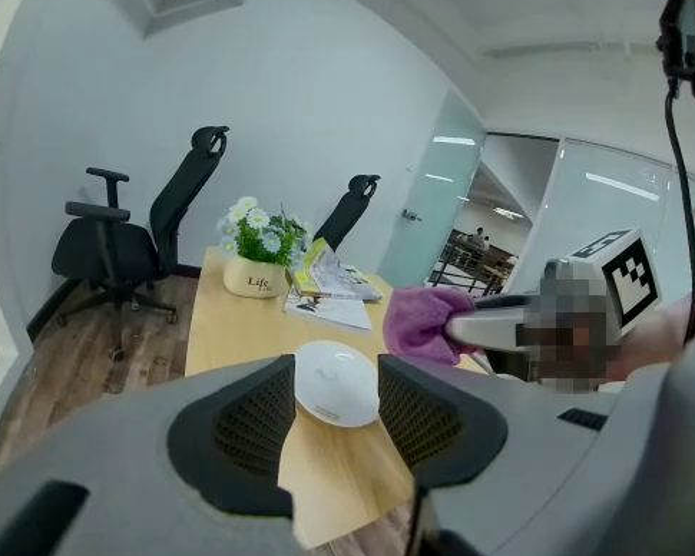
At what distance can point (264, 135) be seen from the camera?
4.000 ft

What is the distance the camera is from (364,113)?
56.51 inches

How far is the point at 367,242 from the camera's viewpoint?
205.1cm

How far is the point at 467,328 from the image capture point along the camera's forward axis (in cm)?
17.3

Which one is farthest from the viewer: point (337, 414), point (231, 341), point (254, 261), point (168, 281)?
point (168, 281)

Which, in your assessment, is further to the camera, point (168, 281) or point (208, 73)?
point (168, 281)

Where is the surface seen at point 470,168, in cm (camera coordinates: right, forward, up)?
(150.8, 223.7, 128.4)

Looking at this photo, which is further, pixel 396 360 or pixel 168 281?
pixel 168 281

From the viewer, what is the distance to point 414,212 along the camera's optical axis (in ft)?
7.025

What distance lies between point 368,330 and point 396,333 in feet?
0.955

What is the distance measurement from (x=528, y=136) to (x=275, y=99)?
2.619 m

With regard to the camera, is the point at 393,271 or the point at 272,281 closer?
the point at 272,281

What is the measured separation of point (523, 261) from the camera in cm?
185.2

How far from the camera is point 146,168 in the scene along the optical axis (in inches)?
38.07

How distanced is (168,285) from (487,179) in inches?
150.07

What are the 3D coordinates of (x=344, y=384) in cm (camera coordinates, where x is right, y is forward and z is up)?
(-0.3, 31.4, -16.0)

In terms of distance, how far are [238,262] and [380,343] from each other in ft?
1.066

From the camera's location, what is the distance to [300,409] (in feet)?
0.843

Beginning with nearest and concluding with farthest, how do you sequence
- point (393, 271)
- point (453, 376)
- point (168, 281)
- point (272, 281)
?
point (453, 376)
point (272, 281)
point (168, 281)
point (393, 271)

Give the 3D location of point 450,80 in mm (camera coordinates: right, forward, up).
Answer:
(1087, 1573, 1956)

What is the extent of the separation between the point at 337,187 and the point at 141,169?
4.697ft

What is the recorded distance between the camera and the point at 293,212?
62.46 inches
